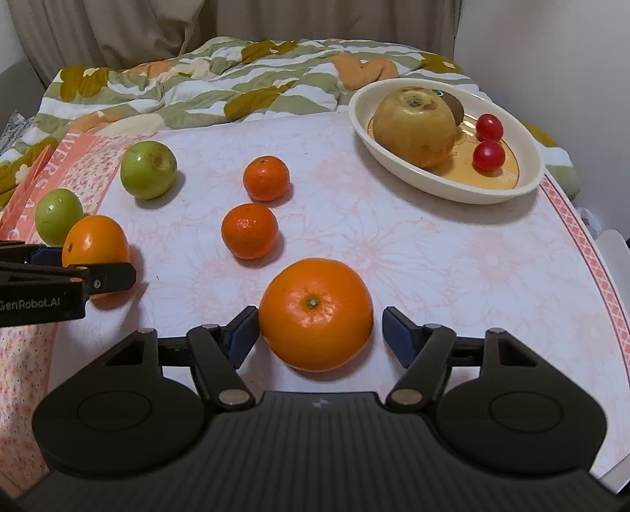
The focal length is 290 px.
What depth does the camera see the spot at (164,243) at? (in mm) A rough figure will do.
The camera's distance to the spot at (164,243) comes out to 205 mm.
Distance between the spot at (164,243) and the spot at (158,44) please
(in mm) A rough figure will do.
The segment joining the spot at (164,243) and the spot at (158,44) has a length of 1310 mm.
Is the spot at (103,143) nearer the camera than the spot at (158,44), or is it the reverse?
Of the spot at (103,143) and the spot at (158,44), nearest the camera position is the spot at (103,143).
Depth check: which is nearer the camera, the spot at (474,293) or the spot at (244,71)?
Comparing the spot at (474,293) and the spot at (244,71), the smaller distance from the camera belongs to the spot at (474,293).
Which is further off, the spot at (201,426) or the spot at (141,313)?
In terms of distance to the camera, between the spot at (201,426) and the spot at (141,313) the larger belongs to the spot at (141,313).
